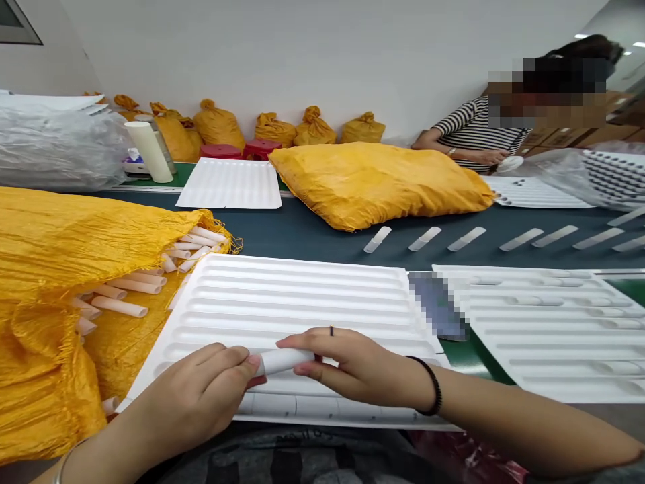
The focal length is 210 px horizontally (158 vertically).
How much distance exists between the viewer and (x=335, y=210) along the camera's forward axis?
591 mm

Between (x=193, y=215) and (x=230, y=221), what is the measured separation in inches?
5.83

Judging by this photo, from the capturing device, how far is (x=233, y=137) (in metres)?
1.823

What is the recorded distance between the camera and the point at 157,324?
0.309m

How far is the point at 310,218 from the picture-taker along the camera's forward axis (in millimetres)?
643

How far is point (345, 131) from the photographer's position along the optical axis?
2.181 metres

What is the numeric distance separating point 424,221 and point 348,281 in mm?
481

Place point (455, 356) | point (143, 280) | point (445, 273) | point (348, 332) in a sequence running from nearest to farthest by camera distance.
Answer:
point (348, 332), point (143, 280), point (455, 356), point (445, 273)

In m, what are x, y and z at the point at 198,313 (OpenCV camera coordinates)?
(-0.203, 0.157, 0.315)

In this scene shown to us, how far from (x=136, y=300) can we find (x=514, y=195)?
137.0cm

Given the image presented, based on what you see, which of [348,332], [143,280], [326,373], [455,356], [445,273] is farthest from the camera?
[445,273]

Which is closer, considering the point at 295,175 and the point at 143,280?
the point at 143,280

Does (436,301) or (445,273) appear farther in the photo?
(445,273)

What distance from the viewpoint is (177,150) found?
1459 millimetres

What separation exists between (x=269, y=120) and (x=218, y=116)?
45.8cm

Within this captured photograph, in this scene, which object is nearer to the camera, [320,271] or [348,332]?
[348,332]

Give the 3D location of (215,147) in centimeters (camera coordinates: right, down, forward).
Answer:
(-81.7, -96.6, 150.7)

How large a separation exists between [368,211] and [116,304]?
0.612 m

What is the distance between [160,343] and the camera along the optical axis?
0.269 metres

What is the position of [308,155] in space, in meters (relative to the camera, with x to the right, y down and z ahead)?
(-0.044, -0.345, 0.636)

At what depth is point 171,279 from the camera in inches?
14.73

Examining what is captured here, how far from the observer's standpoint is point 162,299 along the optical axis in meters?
0.344

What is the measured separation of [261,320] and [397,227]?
55.3cm
